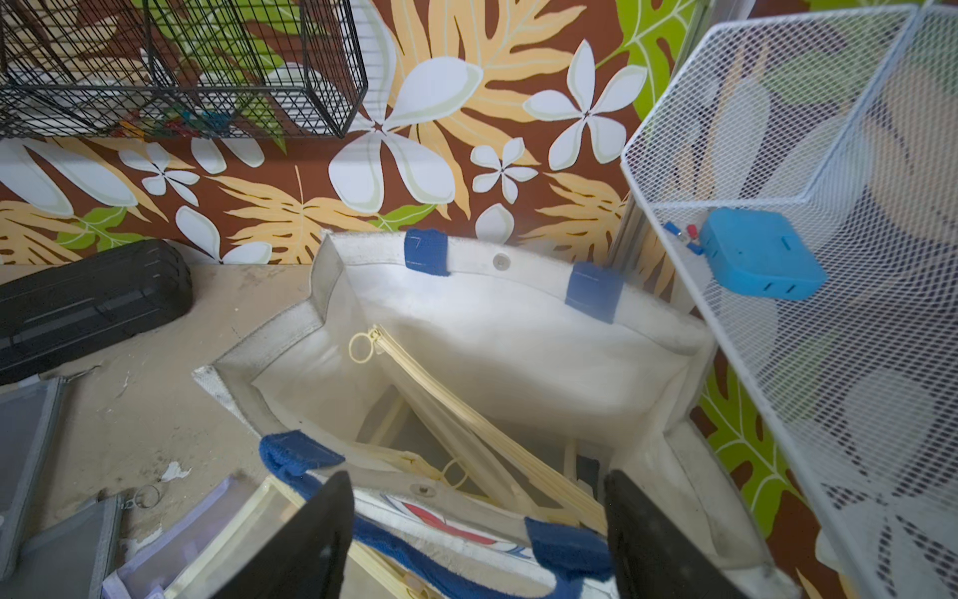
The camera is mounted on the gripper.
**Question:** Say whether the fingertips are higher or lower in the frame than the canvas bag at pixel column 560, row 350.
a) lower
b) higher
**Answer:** a)

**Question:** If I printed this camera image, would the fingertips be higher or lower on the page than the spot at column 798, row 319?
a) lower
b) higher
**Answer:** a)

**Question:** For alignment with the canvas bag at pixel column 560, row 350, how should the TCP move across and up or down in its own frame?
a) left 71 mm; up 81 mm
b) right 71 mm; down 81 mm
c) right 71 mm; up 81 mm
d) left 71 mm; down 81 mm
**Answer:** b)

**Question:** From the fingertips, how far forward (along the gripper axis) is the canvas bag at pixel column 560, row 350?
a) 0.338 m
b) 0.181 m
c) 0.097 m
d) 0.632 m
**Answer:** b)

